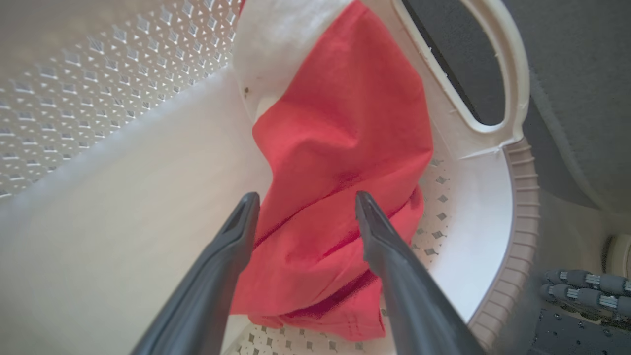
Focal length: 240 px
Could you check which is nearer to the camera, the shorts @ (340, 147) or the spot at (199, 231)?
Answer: The shorts @ (340, 147)
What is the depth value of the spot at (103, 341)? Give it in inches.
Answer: About 5.6 inches
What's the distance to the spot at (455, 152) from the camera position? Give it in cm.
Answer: About 15.7 centimetres
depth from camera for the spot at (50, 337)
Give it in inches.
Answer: About 5.2 inches
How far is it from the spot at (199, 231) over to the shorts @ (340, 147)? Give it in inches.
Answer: About 4.9 inches
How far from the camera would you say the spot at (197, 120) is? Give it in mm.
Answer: About 179 millimetres
